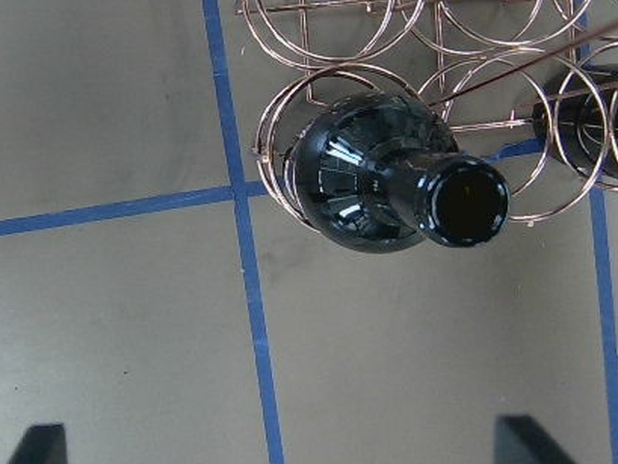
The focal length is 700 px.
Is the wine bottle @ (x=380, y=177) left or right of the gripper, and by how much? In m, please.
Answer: 0.046 meters to the right
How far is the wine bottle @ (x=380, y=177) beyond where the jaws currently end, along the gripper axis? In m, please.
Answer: approximately 0.107 meters
